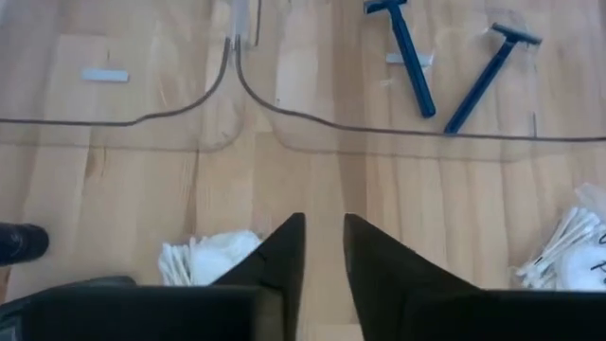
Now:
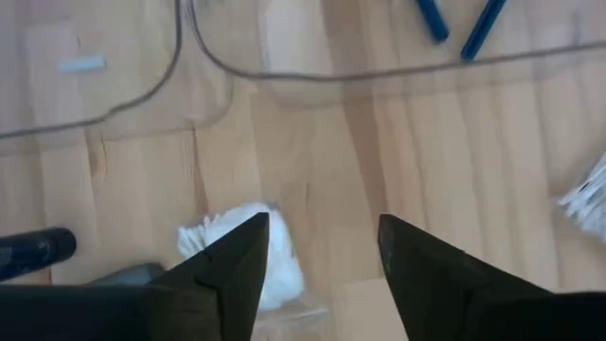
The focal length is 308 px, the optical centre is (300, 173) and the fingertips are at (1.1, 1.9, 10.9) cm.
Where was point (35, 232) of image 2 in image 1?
[11, 225]
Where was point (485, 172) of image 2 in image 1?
[456, 235]
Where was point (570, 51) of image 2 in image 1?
[530, 140]
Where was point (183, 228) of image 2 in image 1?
[168, 245]
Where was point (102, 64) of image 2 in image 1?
[126, 78]
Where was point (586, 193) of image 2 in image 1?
[540, 267]
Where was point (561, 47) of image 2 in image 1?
[523, 136]
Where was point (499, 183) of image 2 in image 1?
[467, 246]
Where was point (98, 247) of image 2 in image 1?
[69, 252]
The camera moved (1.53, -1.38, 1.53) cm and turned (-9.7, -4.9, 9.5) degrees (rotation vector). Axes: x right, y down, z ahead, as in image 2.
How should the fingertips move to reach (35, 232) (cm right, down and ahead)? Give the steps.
In image 1: (11, 225)
Lens distortion: small
With the camera's turn undone = (11, 225) rotated by (9.7, 4.9, -9.5) degrees = (70, 211)
Shift in x = 70 − 35 = 35 px
Pixels from centre = 70 − 300 = -230 px
Depth = (focal length × move right − pixels from centre × move ahead) ÷ shift = (308 × 1.53 − (-230) × 1.53) ÷ 35 = (471.24 − (-351.9)) ÷ 35 = 823.14 ÷ 35 = 23.5 cm
Right of the camera ≈ -20.4 cm
Down from the camera ≈ 4.6 cm
Offset = (right, down, depth) − fingertips = (-20.4, 4.6, 23.5) − (1.1, 1.9, 10.9) = (-21.5, 2.7, 12.6) cm
Would the fingertips close on that exact spot? no
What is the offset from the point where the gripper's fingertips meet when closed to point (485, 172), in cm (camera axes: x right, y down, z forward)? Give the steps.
In image 1: (456, 235)
Lens distortion: small
With the camera's turn undone = (456, 235) rotated by (9.7, 4.9, -9.5) degrees = (493, 154)
Shift in y = 154 − 172 = -18 px
Pixels from centre = 154 − 173 = -19 px
Depth = (focal length × move down − pixels from centre × move ahead) ÷ shift = (308 × (-1.38) − (-19) × 1.53) ÷ (-18) = (-425.04 − (-29.07)) ÷ (-18) = -395.97 ÷ (-18) = 22.0 cm
Right of the camera ≈ 13.4 cm
Down from the camera ≈ 0.0 cm
Offset = (right, down, depth) − fingertips = (13.4, 0.0, 22.0) − (1.1, 1.9, 10.9) = (12.3, -1.9, 11.1) cm
Would the fingertips close on that exact spot? no
